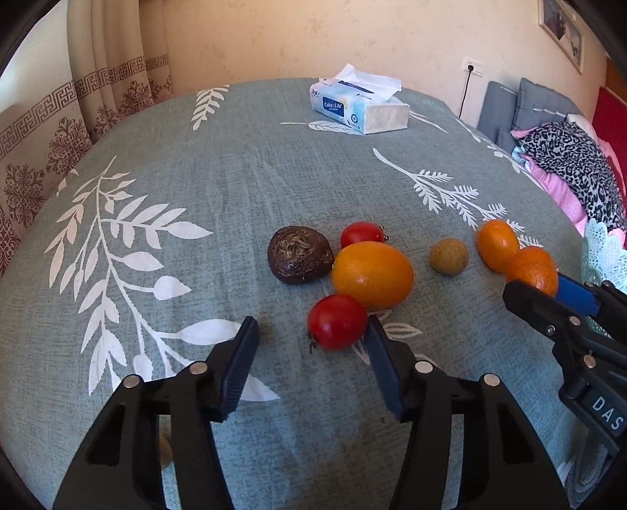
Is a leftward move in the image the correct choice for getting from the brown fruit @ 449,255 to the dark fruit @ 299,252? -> Yes
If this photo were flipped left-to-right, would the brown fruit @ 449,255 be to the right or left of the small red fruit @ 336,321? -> Left
